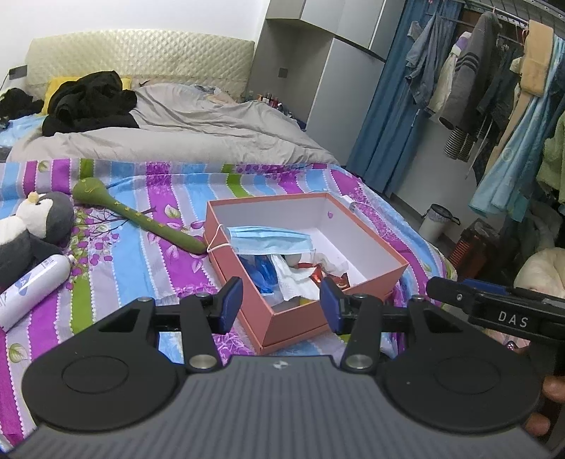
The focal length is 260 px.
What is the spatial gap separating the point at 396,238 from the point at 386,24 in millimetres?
2150

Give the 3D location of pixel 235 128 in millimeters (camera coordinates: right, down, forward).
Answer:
(-204, -407, 1093)

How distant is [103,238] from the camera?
1.686 feet

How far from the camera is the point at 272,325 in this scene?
1.170 ft

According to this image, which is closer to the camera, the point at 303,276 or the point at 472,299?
the point at 472,299

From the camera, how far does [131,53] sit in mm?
1364

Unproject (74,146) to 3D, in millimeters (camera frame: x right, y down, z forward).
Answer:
(-647, -236, 610)

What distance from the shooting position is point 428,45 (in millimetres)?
1127

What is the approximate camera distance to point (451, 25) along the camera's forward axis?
119.1 centimetres

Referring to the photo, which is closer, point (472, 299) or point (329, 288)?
point (329, 288)

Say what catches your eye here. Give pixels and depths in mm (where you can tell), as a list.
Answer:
- green long-handled toy (141, 219): 572 mm
- pink box (300, 321): 395 mm
- plush penguin (34, 230)
- striped bedspread (117, 268): 462 mm

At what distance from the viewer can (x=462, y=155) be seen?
61.10 inches

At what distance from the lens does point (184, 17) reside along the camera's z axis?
144.7 cm

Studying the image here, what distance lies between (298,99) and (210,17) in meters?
1.059

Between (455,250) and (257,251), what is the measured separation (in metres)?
1.672

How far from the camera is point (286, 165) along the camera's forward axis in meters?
1.015

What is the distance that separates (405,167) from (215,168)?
2107 millimetres

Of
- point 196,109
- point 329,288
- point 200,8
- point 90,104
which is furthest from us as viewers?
point 200,8
